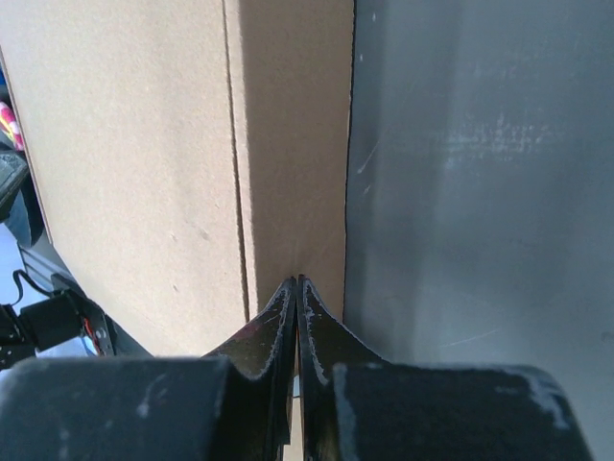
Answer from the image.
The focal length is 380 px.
Could you work out the distance between the surface at 15,157 and the surface at 488,238? Report lengths in m.
0.35m.

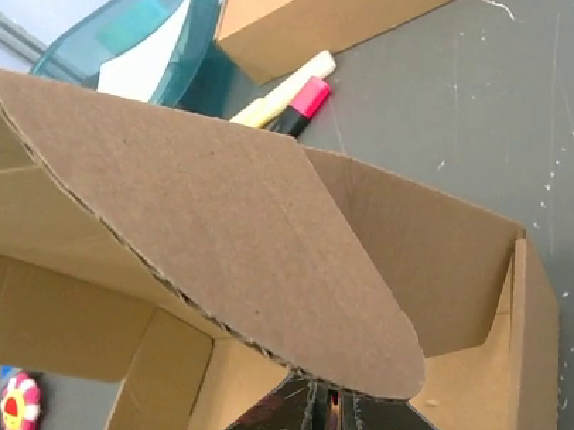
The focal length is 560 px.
Could you work out the distance between the surface at 188,68 and the surface at 436,361? Report lengths in m.
0.35m.

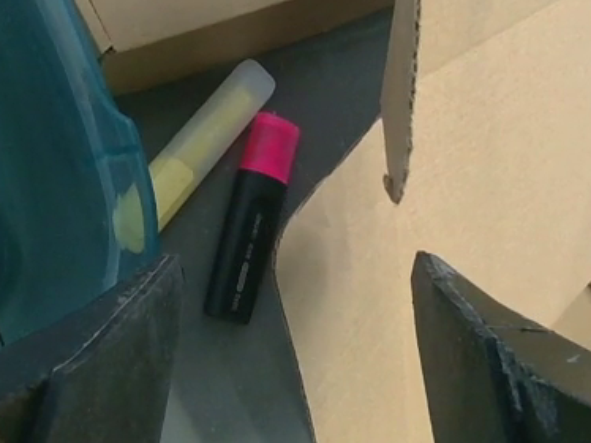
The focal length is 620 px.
Could you work out the distance between the surface at 109,68 and the surface at 310,90? Report lengths in m.
0.13m.

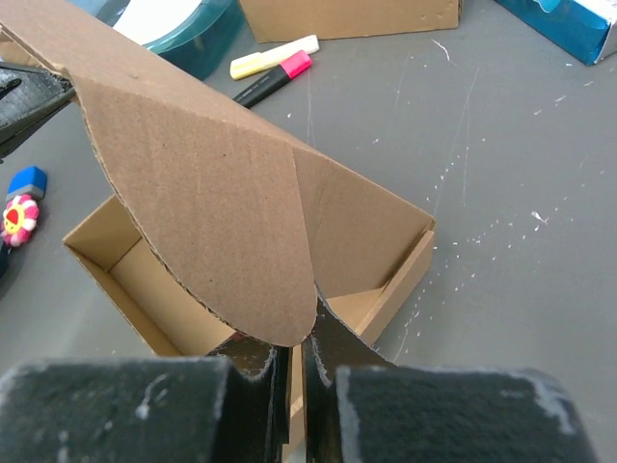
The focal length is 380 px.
Could you work out the distance between the surface at 276,326 and the surface at 93,442? Report lengths in m.
0.06m.

